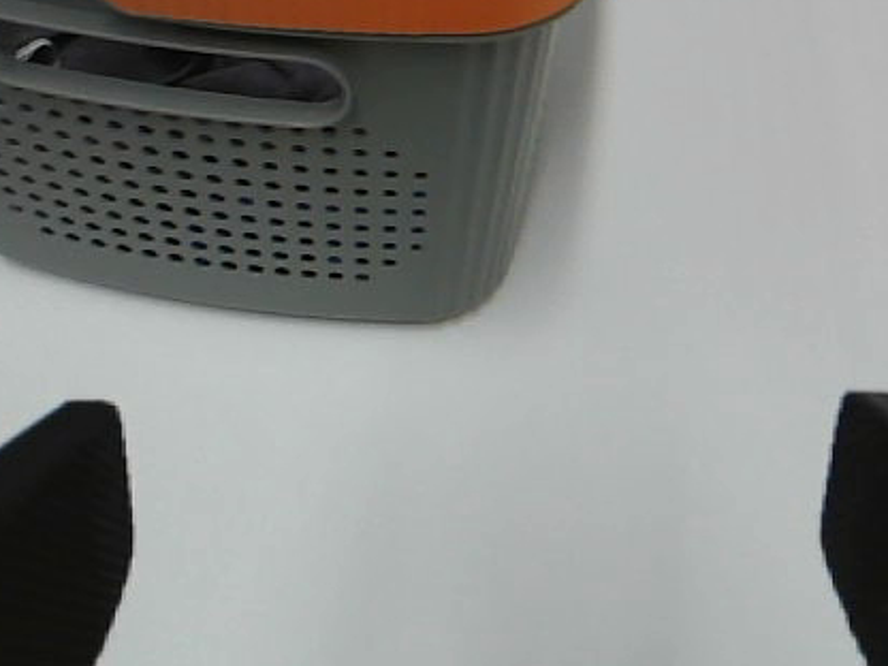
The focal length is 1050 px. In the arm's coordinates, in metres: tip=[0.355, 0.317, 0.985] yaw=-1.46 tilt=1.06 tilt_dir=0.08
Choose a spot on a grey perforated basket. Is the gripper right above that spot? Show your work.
Grey perforated basket: at (368, 203)
Spot straight below the gripper: below the image
Gap right in the image ≈ -0.025 m
Gap up in the image ≈ 0.183 m
Image right, in the arm's axes = (cos(yaw), sin(yaw)) = (cos(-1.46), sin(-1.46)) = (0.111, -0.994)
Image up, in the arm's axes = (-sin(yaw), cos(yaw)) = (0.994, 0.111)
Move = gap right · image right + gap up · image up = -0.025 · (0.111, -0.994) + 0.183 · (0.994, 0.111) = (0.179, 0.045) m
Goal = tip + move = (0.355, 0.317) + (0.179, 0.045) = (0.534, 0.362) m
Distance to move = √(0.179² + 0.045²) = 0.185 m
Lined up (within 0.02 m)? 0.185 ≥ 0.02, so no
